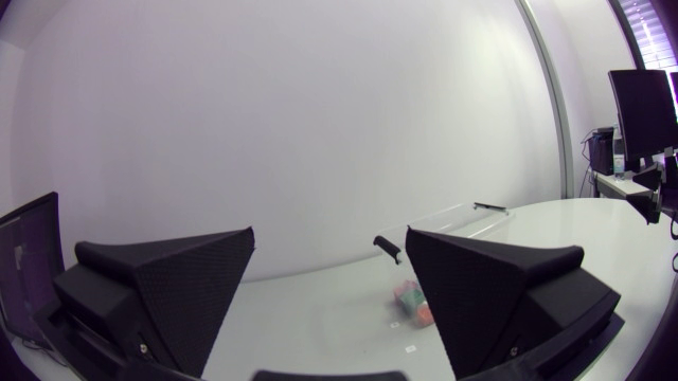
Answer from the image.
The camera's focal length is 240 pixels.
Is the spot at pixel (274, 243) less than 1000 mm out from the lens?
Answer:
Yes
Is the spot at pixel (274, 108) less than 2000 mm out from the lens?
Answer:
Yes
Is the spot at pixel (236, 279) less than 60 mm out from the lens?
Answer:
No
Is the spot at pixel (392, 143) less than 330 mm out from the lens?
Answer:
No
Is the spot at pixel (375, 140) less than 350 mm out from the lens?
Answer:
No
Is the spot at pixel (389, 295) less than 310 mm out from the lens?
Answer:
No
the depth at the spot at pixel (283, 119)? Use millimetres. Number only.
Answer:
758
